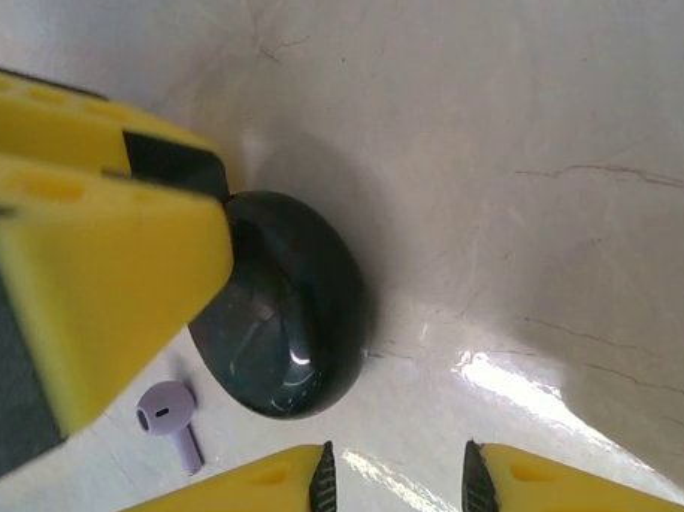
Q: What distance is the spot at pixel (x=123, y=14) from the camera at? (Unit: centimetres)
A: 15.9 cm.
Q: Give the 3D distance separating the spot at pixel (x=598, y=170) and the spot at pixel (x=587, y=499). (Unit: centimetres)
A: 4.6 cm.
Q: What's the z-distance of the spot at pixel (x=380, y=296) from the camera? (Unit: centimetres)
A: 12.1 cm.
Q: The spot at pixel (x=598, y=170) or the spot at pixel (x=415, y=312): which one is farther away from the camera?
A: The spot at pixel (x=415, y=312).
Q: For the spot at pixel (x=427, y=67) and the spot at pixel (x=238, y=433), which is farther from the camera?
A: The spot at pixel (x=238, y=433).
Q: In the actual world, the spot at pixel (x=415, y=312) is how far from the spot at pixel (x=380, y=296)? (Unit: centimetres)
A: 0.9 cm.
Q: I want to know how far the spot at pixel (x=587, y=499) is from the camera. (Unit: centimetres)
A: 6.8 cm.
